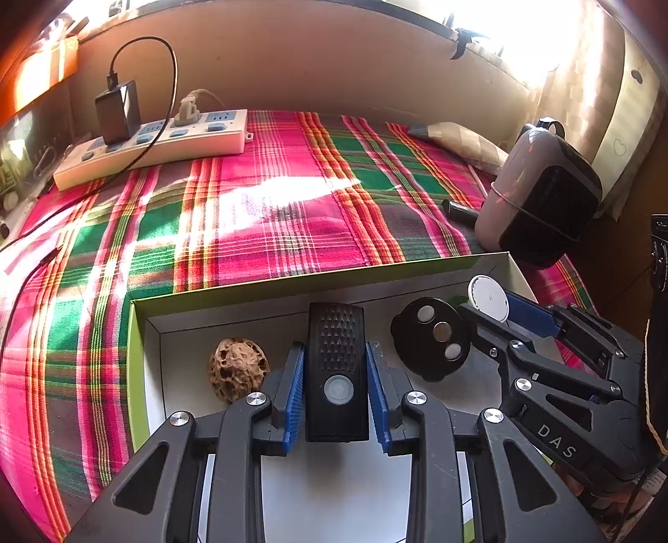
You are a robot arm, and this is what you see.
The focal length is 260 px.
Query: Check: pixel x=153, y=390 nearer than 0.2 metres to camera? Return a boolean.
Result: true
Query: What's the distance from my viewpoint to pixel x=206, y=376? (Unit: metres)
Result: I'd say 0.11 metres.
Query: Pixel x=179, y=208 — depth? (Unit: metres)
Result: 0.17 metres or so.
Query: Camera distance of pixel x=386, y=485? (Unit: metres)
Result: Depth: 0.10 metres.
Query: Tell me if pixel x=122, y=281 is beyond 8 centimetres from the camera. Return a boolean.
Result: true
